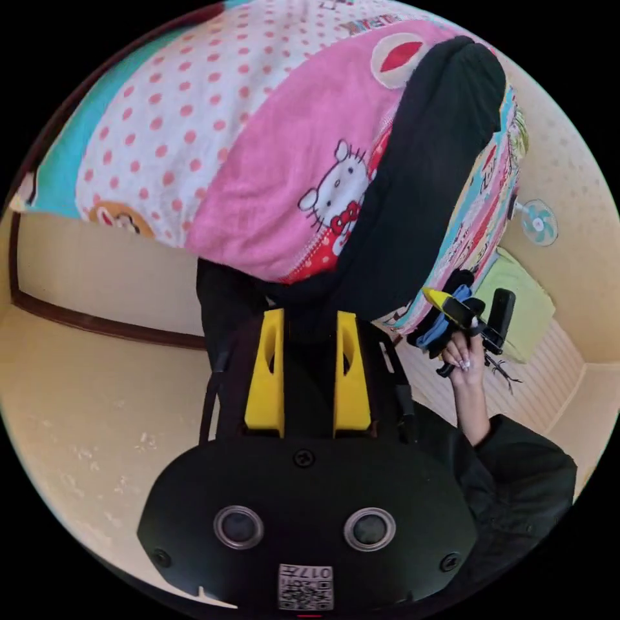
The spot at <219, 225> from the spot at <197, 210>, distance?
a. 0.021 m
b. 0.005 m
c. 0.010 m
a
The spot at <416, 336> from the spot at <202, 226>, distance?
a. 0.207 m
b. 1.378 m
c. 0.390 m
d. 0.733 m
d
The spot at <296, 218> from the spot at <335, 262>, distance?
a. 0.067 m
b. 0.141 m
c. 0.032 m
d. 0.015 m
a
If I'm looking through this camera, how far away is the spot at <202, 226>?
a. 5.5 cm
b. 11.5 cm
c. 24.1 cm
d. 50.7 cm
b
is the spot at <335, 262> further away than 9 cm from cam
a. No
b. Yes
b
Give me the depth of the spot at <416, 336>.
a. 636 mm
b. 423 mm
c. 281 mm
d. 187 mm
a
